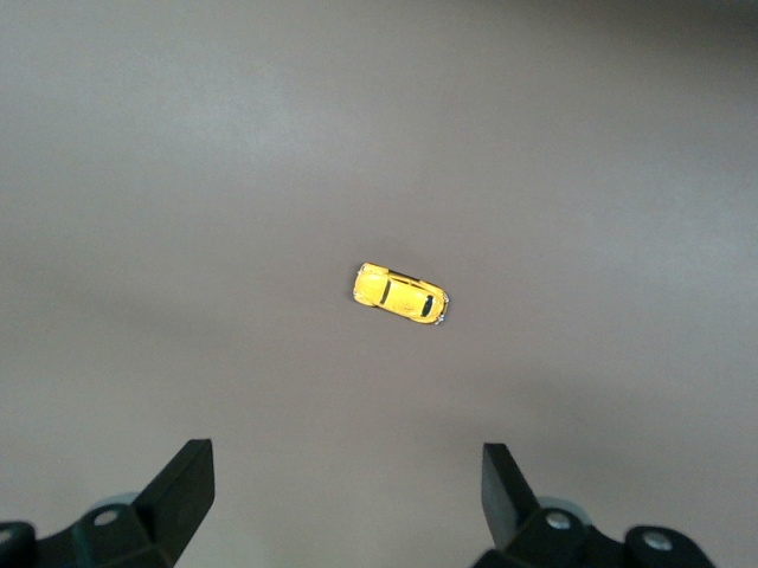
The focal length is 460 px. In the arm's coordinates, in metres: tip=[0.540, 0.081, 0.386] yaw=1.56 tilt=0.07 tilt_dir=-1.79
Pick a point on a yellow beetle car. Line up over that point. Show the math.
Yellow beetle car: at (396, 292)
Spot straight below the gripper: (391, 307)
Offset right in the image ≈ 0.006 m
Offset up in the image ≈ 0.016 m
Image right, in the arm's axes = (cos(yaw), sin(yaw)) = (cos(1.56), sin(1.56)) = (0.011, 1.000)
Image up, in the arm's axes = (-sin(yaw), cos(yaw)) = (-1.000, 0.011)
Move = offset right × image right + offset up × image up = 0.006 × (0.011, 1.000) + 0.016 × (-1.000, 0.011) = (-0.016, 0.006) m
Target = tip + move = (0.540, 0.081) + (-0.016, 0.006) = (0.524, 0.087) m
Distance to move = √((-0.016)² + 0.006²) = 0.017 m
Already lined up (within 0.02 m)? 0.017 < 0.02, so yes
